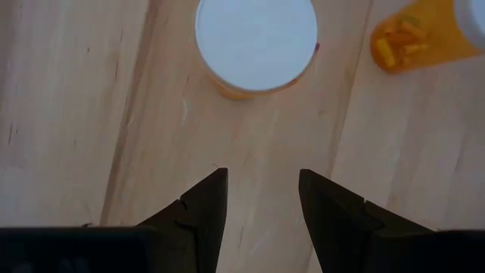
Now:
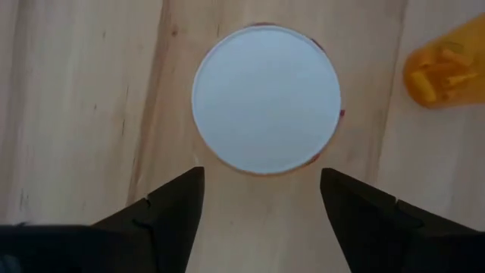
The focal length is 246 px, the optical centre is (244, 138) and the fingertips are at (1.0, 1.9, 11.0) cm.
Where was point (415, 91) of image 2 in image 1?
[379, 56]
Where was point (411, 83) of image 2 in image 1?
[376, 49]
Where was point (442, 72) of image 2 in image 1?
[401, 42]
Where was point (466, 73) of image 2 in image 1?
[420, 44]
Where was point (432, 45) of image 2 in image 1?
[394, 17]
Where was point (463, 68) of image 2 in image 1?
[418, 40]
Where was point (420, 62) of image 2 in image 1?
[385, 30]
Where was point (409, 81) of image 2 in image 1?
[375, 47]
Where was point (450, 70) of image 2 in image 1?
[407, 41]
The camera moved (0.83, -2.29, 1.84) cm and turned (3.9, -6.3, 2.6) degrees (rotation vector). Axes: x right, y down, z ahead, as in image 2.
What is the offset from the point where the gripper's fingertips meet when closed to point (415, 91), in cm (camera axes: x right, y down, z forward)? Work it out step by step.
Match in image 1: (379, 56)
Lens distortion: small
With the camera's turn undone = (379, 56) rotated by (-3.9, 6.3, -2.6) degrees = (409, 62)
Disparity in y = 62 − 91 = -29 px
Pixels from centre = 62 − 138 = -76 px
Depth = (focal length × move down − pixels from centre × move ahead) / disparity = (246 × (-2.29) − (-76) × 1.84) / (-29) = (-563.34 − (-139.84)) / (-29) = -423.5 / (-29) = 14.6 cm
Right of the camera ≈ 10.3 cm
Down from the camera ≈ -2.9 cm
Offset = (right, down, depth) − fingertips = (10.3, -2.9, 14.6) − (1.0, 1.9, 11.0) = (9.3, -4.8, 3.6) cm
Between the fingers? no
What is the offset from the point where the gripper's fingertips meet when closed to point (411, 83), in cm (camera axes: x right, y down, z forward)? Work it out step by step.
Match in image 1: (376, 49)
Lens distortion: small
With the camera's turn undone = (376, 49) rotated by (-3.9, 6.3, -2.6) degrees = (405, 56)
Disparity in y = 56 − 83 = -27 px
Pixels from centre = 56 − 138 = -82 px
Depth = (focal length × move down − pixels from centre × move ahead) / disparity = (246 × (-2.29) − (-82) × 1.84) / (-27) = (-563.34 − (-150.88)) / (-27) = -412.46 / (-27) = 15.3 cm
Right of the camera = (x − centre x) × depth / focal length = (411 − 244) × 15.3 / 246 = 10.4 cm
Down from the camera = (y − centre y) × depth / focal length = (83 − 138) × 15.3 / 246 = -3.4 cm
Offset = (right, down, depth) − fingertips = (10.4, -3.4, 15.3) − (1.0, 1.9, 11.0) = (9.4, -5.3, 4.3) cm
Between the fingers? no
